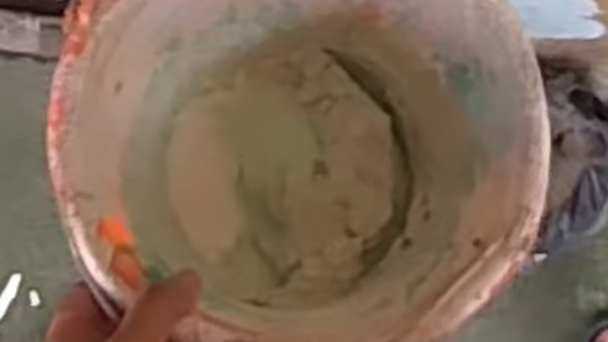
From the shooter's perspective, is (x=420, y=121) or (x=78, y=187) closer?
(x=78, y=187)

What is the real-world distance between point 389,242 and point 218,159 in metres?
0.12

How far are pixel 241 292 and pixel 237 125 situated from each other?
0.11m

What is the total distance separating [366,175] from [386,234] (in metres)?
0.04

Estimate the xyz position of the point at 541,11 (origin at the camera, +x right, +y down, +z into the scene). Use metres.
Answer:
(0.248, -0.168, 1.167)

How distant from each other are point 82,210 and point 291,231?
0.543ft

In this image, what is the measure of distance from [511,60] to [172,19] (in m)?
0.19

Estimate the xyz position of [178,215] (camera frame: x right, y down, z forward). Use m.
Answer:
(-0.076, 0.027, 0.706)

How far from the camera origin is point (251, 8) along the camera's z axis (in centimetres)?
66.3

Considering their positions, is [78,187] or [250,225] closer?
[78,187]

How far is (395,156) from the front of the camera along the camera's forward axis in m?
0.70

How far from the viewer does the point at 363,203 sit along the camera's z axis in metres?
0.68

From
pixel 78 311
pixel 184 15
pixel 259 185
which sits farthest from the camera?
pixel 259 185

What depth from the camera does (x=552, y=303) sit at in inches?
55.83

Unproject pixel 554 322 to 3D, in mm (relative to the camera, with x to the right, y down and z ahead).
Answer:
(317, 192, 1417)

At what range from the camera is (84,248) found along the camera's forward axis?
544 millimetres

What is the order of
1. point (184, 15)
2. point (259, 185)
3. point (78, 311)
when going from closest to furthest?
point (78, 311), point (184, 15), point (259, 185)

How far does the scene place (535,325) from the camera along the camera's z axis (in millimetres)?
1419

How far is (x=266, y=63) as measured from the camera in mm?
717

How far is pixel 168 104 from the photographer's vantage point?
0.69m

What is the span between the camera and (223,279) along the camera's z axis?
688 millimetres

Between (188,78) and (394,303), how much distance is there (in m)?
0.19
